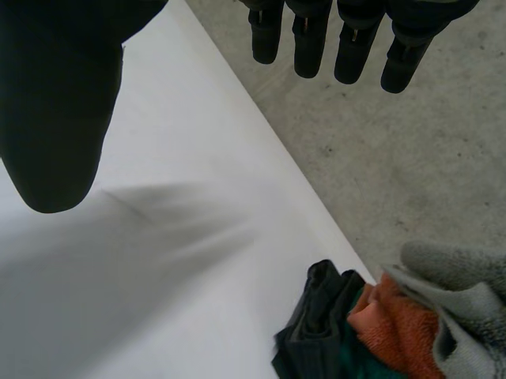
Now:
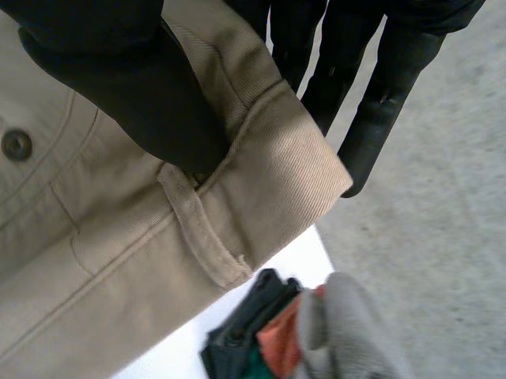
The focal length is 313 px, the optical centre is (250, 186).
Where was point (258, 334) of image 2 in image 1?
[350, 316]
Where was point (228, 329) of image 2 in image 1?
[302, 325]
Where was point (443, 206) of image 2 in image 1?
[481, 178]
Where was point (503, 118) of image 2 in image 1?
out of view
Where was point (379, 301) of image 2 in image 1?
hidden
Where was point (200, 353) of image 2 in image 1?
[271, 362]
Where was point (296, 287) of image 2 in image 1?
[359, 277]
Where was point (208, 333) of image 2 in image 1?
[276, 336]
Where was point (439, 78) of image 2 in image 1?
[444, 50]
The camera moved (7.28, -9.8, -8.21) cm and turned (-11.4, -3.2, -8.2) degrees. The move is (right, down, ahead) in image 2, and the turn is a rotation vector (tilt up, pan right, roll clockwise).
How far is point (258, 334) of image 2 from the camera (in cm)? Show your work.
Match in image 1: (350, 316)
Lens distortion: small
With the camera's turn undone = (350, 316) rotated by (11.4, 3.2, 8.2) degrees = (348, 263)
Shift in x = 348 − 258 = 90 px
Pixels from centre = 348 − 250 = 98 px
Depth = (focal length × move right − pixels from centre × move ahead) / shift = (313 × 7.28 − 98 × (-8.21)) / 90 = (2278.64 − (-804.58)) / 90 = 3083.22 / 90 = 34.3 cm
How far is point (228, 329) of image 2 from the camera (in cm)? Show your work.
Match in image 1: (302, 325)
Lens distortion: small
With the camera's turn undone = (302, 325) rotated by (11.4, 3.2, 8.2) degrees = (301, 263)
Shift in x = 301 − 228 = 73 px
Pixels from centre = 301 − 250 = 51 px
Depth = (focal length × move right − pixels from centre × move ahead) / shift = (313 × 7.28 − 51 × (-8.21)) / 73 = (2278.64 − (-418.71)) / 73 = 2697.35 / 73 = 36.9 cm
